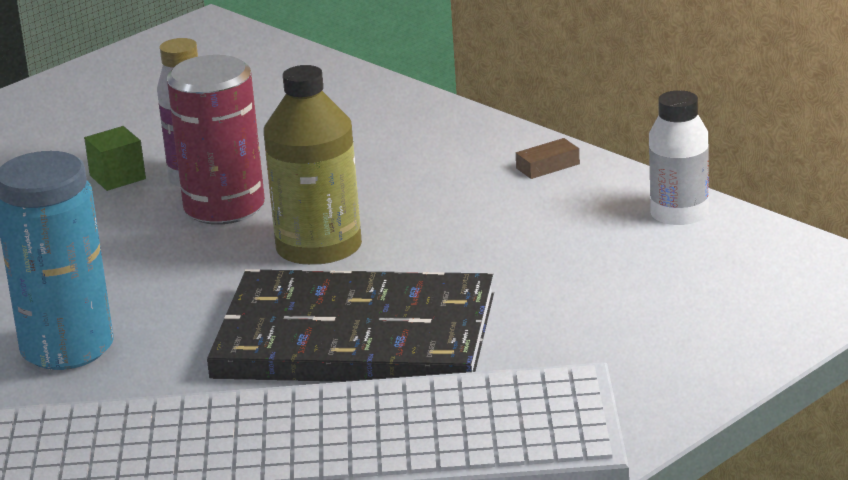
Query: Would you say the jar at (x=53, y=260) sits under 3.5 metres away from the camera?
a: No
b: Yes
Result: b
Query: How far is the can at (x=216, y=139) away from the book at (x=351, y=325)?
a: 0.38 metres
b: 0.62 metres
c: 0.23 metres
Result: c
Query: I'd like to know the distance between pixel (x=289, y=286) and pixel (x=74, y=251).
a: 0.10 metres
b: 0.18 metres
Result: b
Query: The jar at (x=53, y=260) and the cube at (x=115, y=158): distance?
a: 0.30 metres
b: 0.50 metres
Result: a
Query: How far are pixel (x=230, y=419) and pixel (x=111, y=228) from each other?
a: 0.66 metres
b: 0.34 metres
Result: b
